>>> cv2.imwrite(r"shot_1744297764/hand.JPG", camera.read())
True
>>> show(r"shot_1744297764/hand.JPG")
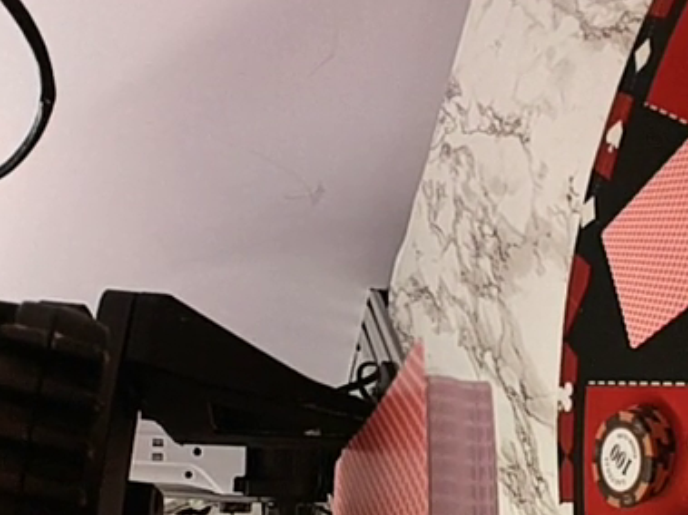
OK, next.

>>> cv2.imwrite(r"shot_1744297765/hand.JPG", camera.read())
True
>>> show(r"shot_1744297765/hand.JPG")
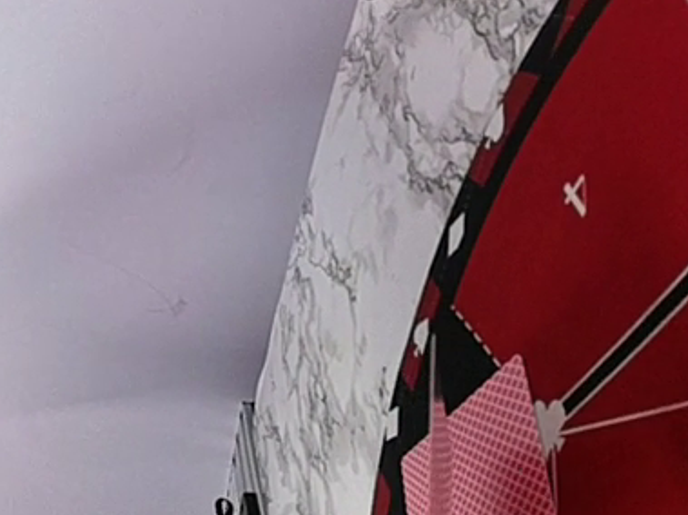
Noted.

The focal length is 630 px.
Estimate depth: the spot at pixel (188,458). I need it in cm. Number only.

66.0

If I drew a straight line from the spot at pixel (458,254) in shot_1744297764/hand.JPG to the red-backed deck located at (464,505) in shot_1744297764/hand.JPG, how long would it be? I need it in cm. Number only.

36.8

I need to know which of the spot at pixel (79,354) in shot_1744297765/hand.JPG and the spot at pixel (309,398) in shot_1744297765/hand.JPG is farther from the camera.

spot at pixel (79,354) in shot_1744297765/hand.JPG

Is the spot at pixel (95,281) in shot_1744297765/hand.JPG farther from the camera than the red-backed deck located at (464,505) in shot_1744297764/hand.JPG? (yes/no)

Yes

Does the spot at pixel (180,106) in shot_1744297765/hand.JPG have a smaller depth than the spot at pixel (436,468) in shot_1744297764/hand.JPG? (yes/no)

No

